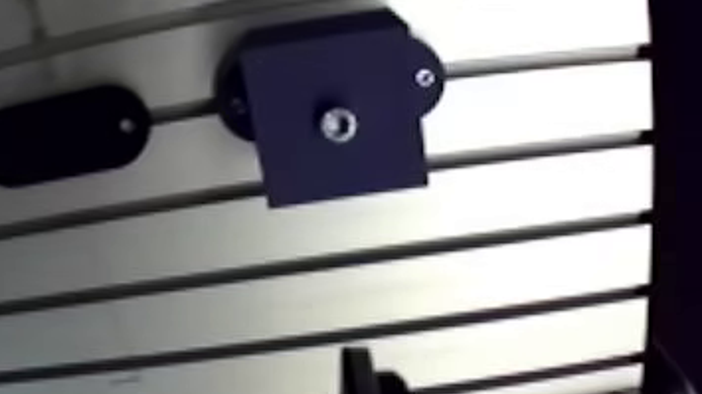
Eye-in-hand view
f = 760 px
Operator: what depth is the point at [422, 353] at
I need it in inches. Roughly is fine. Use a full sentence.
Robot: The depth at the point at [422, 353] is 18 inches.
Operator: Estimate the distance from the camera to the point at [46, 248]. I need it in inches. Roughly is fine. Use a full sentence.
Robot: Measured from the camera, the point at [46, 248] is 17 inches away.
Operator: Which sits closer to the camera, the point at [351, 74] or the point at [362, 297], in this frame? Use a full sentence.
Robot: Of the point at [362, 297] and the point at [351, 74], the one nearer the lens is the point at [351, 74].
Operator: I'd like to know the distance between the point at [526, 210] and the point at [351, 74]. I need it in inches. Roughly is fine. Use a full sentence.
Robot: distance from the point at [526, 210] to the point at [351, 74] is roughly 6 inches
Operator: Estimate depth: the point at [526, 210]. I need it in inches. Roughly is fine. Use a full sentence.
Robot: The point at [526, 210] has a depth from the camera of 17 inches.
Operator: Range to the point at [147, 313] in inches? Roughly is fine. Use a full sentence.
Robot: The distance between the lens and the point at [147, 313] is 17 inches.
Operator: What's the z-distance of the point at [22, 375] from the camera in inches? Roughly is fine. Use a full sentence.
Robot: The distance from the camera to the point at [22, 375] comes out to 18 inches.
